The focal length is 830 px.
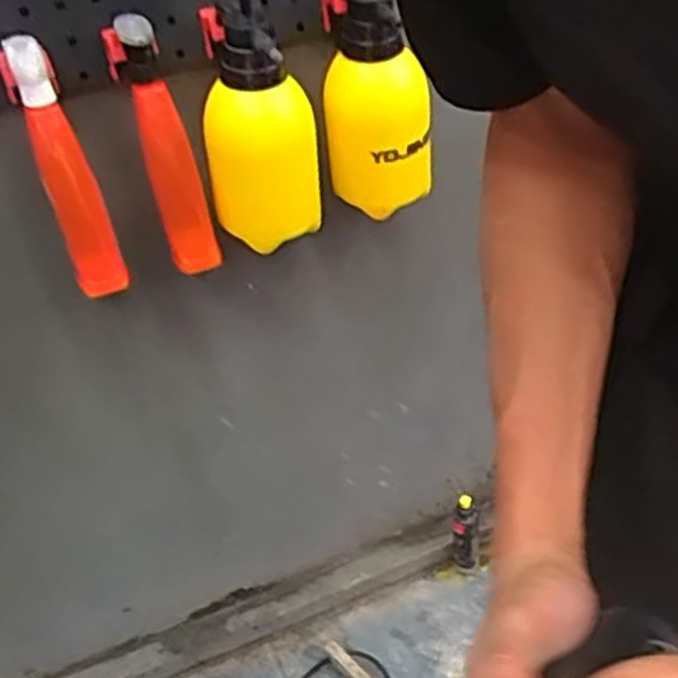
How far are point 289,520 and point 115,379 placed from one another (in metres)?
0.390

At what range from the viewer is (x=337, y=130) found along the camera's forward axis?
104.3 centimetres

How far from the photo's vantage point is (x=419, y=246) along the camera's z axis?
1.233 metres

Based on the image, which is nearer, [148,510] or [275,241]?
[275,241]

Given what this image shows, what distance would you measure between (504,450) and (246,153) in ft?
2.213

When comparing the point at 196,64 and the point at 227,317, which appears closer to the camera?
the point at 196,64

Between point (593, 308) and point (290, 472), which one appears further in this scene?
point (290, 472)

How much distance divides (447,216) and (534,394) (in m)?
0.854

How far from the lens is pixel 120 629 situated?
133.6 centimetres

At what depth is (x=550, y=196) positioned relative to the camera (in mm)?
429

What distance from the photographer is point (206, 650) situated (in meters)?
1.347

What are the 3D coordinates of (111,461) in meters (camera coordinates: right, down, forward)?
(-0.337, 0.183, 1.259)

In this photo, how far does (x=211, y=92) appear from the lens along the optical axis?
0.977 meters

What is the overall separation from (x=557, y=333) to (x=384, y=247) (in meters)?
0.810

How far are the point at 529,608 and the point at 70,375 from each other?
0.951 meters

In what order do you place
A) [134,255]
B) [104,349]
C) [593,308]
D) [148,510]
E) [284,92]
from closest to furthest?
[593,308], [284,92], [134,255], [104,349], [148,510]

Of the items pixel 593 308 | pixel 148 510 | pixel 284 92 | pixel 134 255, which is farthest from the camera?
pixel 148 510

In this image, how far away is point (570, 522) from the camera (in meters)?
0.397

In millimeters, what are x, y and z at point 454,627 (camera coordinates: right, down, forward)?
(190, 474, 1332)

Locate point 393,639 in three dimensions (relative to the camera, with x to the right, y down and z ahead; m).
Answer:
(0.093, 0.508, 1.379)

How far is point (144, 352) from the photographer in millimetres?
1154

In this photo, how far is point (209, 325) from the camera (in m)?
1.166

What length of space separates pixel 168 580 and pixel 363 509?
1.125 feet
